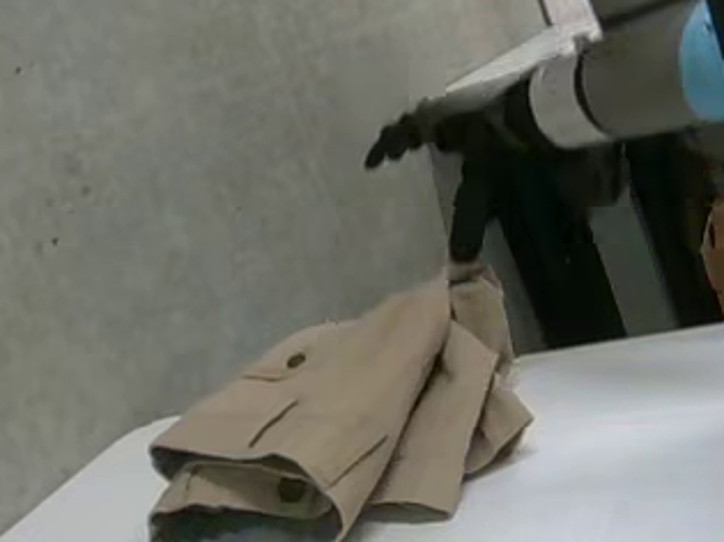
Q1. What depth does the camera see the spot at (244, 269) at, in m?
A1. about 1.171 m

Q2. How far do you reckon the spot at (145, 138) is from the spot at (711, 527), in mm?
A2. about 780 mm

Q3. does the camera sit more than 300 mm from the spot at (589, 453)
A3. yes

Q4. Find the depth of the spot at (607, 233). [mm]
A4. about 1645 mm

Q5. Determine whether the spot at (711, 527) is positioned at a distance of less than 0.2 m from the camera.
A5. no

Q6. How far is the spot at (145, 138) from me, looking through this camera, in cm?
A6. about 104.8 cm

